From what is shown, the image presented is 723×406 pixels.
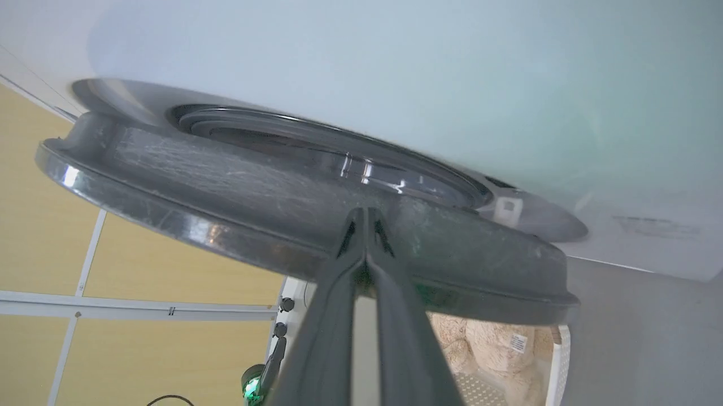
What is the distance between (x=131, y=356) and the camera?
1194 millimetres

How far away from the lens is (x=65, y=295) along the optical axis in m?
1.044

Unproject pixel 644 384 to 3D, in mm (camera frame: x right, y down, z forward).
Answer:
(447, 292, 405)

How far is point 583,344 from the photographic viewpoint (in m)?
0.477

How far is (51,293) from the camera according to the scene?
101.8cm

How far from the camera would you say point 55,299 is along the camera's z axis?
3.395 feet

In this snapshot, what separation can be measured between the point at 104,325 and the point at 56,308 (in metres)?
0.184

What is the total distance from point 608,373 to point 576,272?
0.170 metres

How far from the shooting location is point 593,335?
1.541 feet

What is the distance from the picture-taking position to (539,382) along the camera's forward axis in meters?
0.433

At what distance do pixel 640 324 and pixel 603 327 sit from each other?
53 mm

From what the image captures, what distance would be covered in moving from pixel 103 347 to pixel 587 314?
1.689 meters

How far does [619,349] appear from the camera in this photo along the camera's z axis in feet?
1.440

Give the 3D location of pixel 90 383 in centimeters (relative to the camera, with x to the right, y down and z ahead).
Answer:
(-116.7, 80.2, 113.1)

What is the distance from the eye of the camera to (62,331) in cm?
106.6

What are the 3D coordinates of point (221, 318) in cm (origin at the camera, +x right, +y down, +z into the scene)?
(-48.8, 42.1, 96.8)
